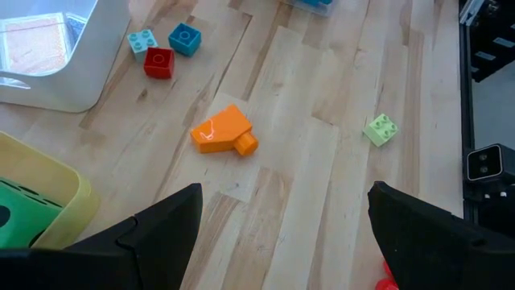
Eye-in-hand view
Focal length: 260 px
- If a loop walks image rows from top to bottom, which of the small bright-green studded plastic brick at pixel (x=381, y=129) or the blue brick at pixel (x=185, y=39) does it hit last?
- the small bright-green studded plastic brick
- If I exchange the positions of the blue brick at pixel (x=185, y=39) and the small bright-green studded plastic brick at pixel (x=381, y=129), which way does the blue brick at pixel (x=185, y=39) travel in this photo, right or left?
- right
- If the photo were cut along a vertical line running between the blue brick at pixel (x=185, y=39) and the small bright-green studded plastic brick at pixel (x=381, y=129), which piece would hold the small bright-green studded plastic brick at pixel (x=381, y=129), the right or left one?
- right
